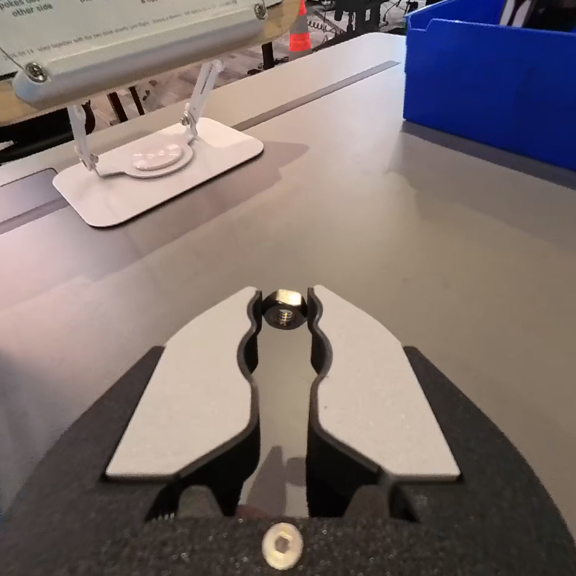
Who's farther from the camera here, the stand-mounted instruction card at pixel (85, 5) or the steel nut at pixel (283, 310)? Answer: stand-mounted instruction card
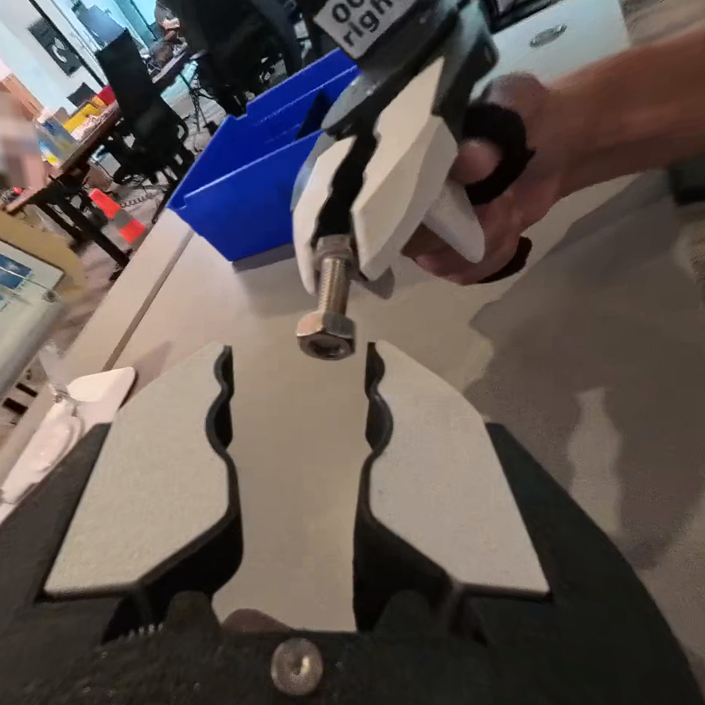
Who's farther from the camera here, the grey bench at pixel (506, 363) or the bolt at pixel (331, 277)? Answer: grey bench
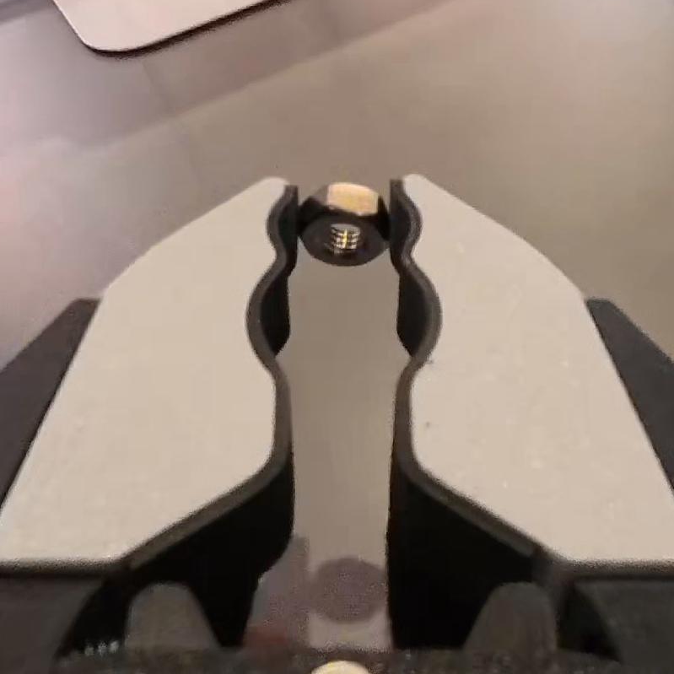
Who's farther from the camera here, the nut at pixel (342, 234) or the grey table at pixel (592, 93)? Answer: grey table
